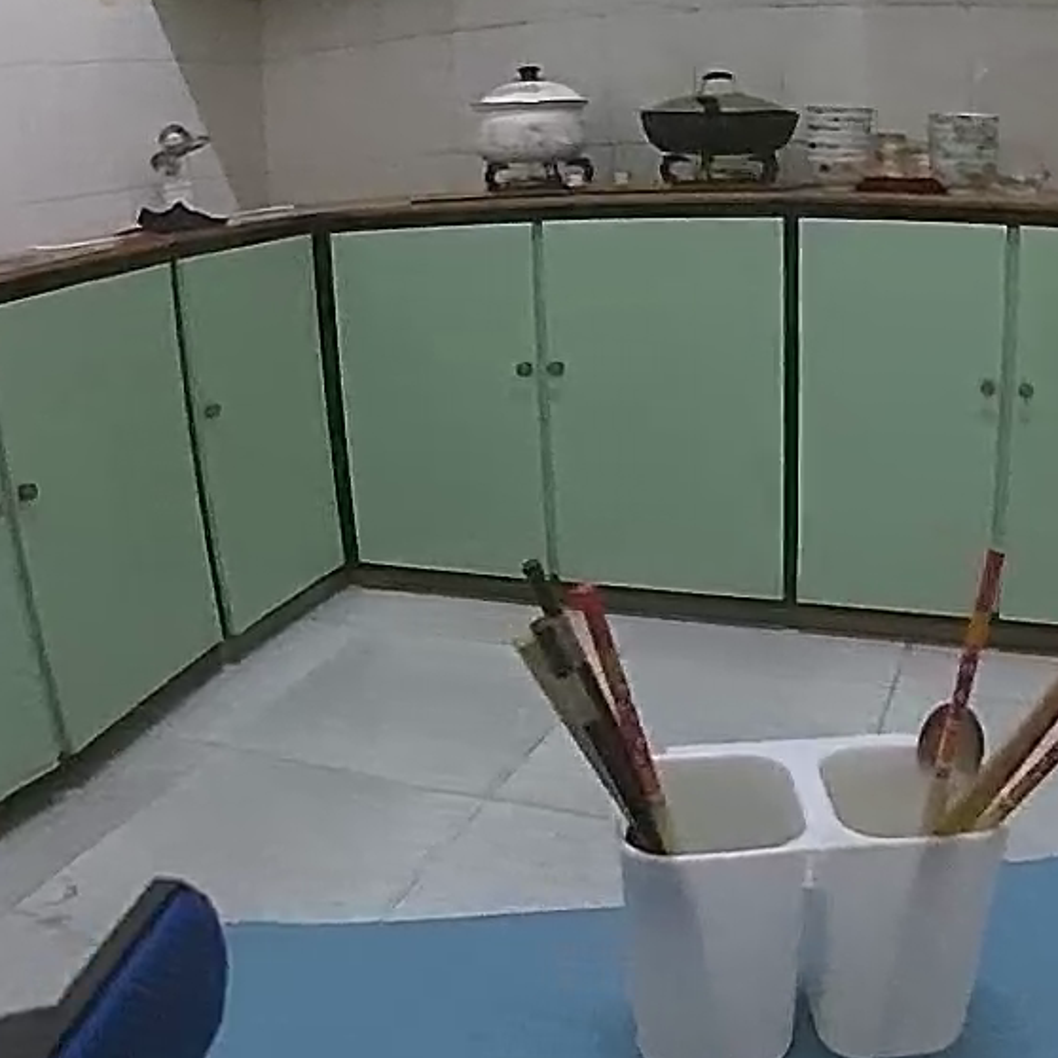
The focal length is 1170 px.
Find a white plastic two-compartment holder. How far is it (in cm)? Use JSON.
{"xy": [795, 884], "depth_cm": 41.7}
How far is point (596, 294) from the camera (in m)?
2.018
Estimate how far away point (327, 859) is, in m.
1.459
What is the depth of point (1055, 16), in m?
2.099
